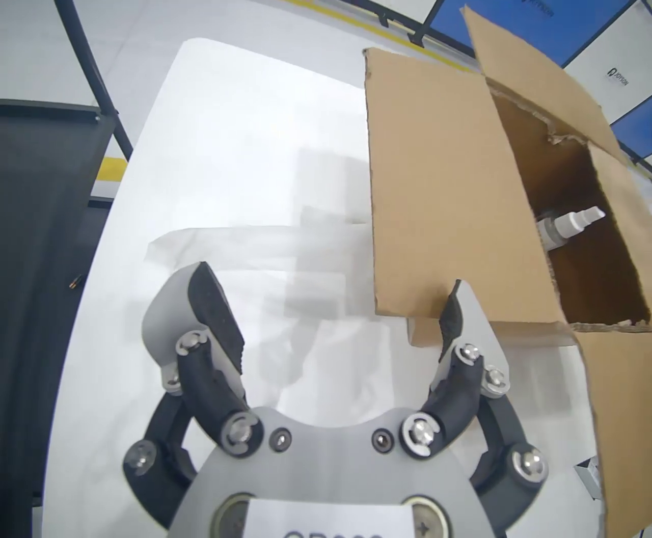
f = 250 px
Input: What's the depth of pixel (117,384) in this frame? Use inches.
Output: 7.1
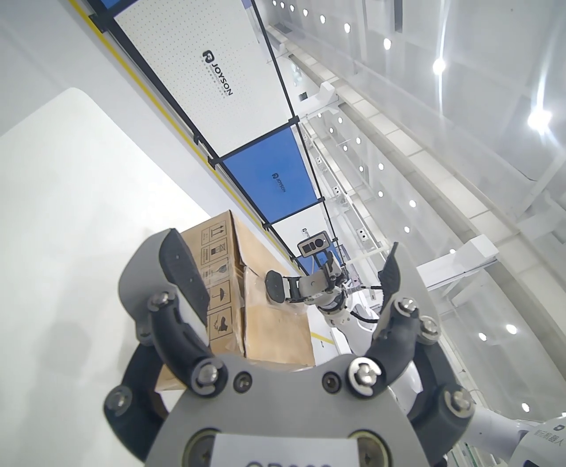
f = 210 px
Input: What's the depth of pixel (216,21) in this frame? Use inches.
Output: 61.6
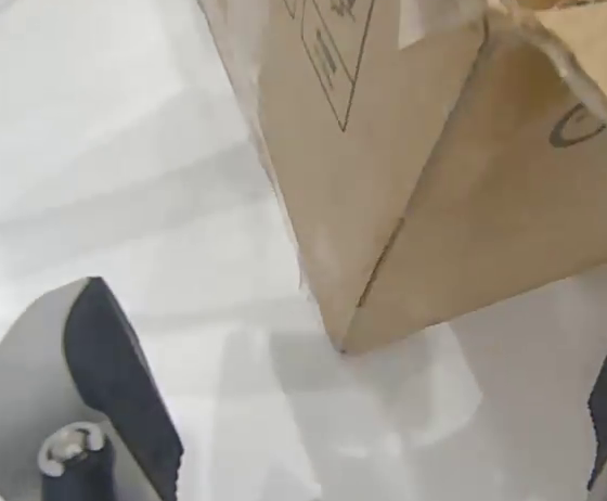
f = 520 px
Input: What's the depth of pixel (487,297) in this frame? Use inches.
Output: 8.1
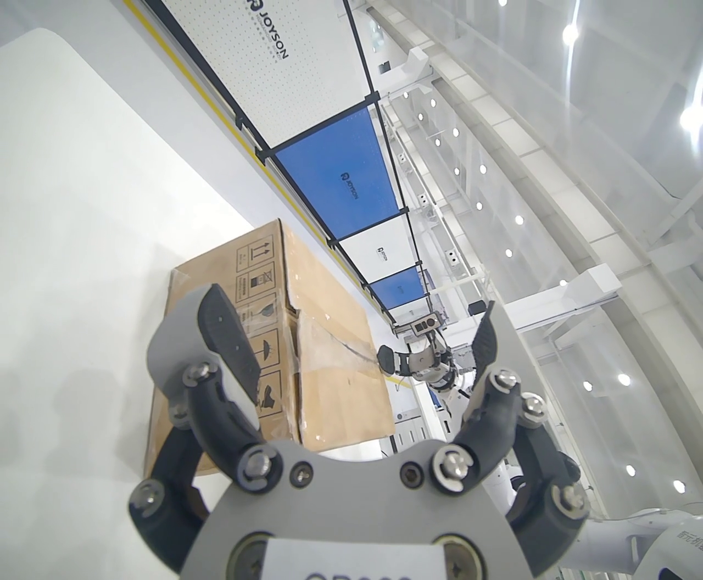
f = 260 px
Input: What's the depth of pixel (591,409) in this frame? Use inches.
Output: 199.8
